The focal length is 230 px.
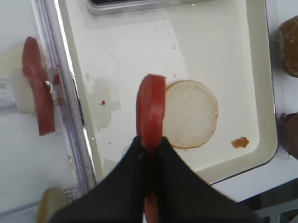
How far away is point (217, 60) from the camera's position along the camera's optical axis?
30.8cm

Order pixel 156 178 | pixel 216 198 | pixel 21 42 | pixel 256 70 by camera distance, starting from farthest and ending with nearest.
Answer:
pixel 256 70 → pixel 21 42 → pixel 156 178 → pixel 216 198

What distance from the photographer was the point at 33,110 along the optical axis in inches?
7.89

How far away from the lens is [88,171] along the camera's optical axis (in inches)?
10.61

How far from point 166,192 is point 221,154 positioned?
0.912ft

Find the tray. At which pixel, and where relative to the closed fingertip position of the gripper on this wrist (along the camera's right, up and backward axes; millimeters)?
(251, 69), offset (144, 72, -205)

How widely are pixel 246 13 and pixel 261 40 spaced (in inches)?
1.72

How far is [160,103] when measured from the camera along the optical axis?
105 millimetres

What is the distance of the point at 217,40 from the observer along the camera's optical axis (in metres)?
0.305

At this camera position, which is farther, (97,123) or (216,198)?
(97,123)

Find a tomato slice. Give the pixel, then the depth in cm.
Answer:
[151, 113], 10.5 cm

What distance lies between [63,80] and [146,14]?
123 mm

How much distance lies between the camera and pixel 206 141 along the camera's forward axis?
29.9 centimetres

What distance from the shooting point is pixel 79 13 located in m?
0.251

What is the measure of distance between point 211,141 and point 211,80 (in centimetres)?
8.5

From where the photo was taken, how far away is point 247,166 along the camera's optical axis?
31.6cm

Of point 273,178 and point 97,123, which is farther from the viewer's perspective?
point 273,178

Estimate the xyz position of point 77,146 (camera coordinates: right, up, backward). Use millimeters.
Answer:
(-83, -54, -263)

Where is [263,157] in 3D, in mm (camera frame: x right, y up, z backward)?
(163, -82, -328)
